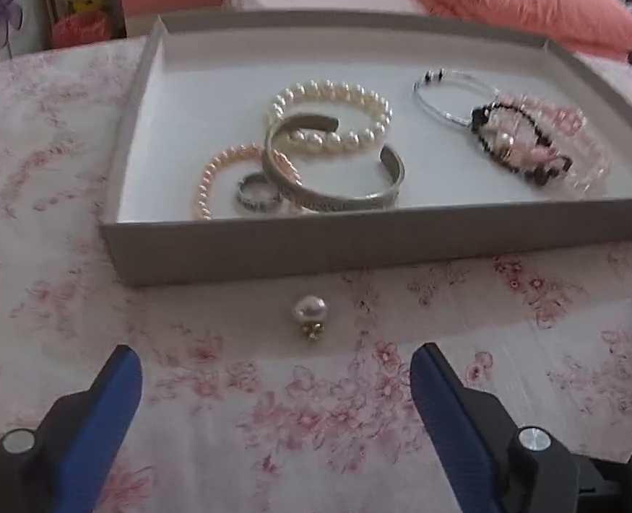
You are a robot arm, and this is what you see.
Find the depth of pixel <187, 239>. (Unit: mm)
Around 144 mm.
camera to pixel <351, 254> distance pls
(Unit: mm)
165 mm.
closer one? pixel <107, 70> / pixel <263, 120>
Pixel <263, 120> is in front.
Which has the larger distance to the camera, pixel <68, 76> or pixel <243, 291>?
Farther: pixel <68, 76>
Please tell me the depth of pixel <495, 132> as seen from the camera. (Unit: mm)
About 238 mm.
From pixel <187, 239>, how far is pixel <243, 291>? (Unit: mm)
About 32 mm apart.
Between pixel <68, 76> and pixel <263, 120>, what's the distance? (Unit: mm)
Somewhere around 168 mm.
